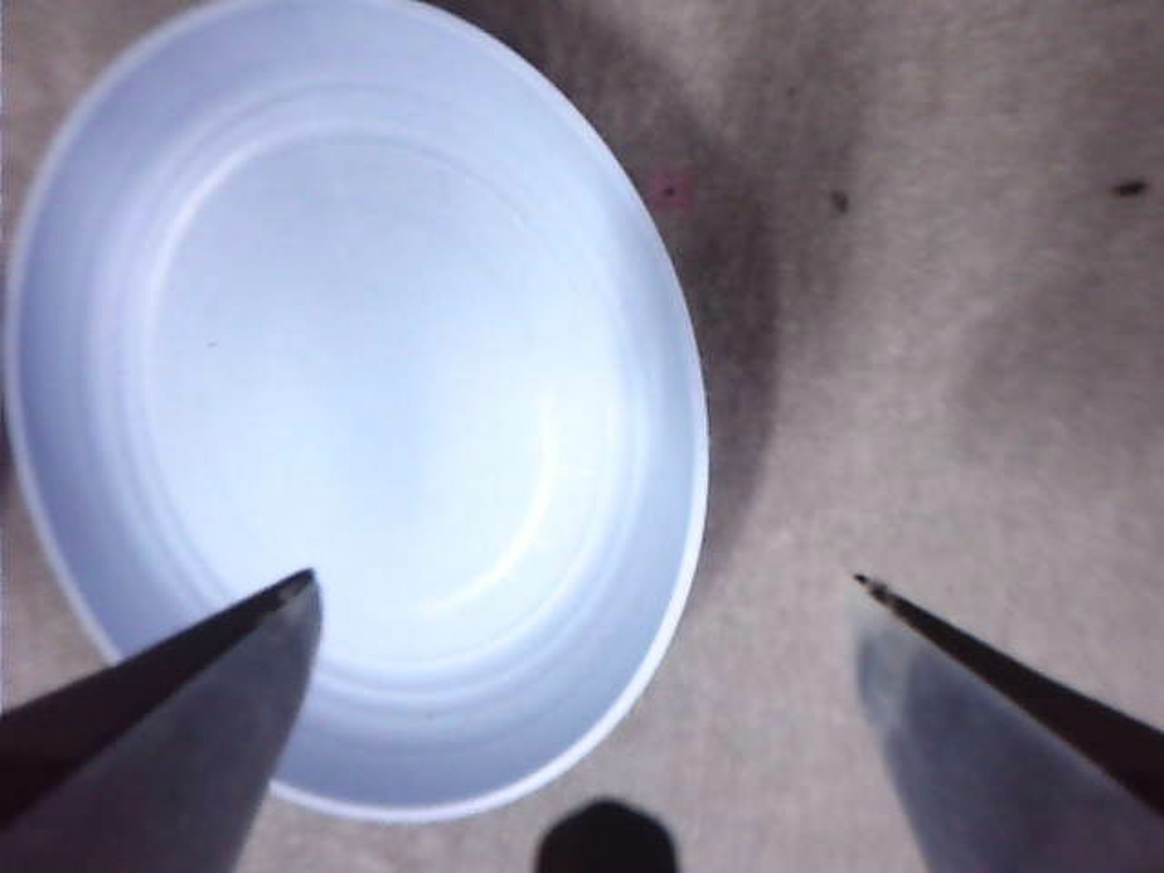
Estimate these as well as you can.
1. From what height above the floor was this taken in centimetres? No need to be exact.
It's 19 cm up.
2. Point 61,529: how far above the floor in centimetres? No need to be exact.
It's 2 cm up.
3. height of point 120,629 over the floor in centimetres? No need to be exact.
It's 2 cm up.
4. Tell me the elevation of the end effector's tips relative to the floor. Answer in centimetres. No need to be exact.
I'd estimate 8 cm.
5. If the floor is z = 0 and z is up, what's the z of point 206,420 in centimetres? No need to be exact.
Its height is 0 cm.
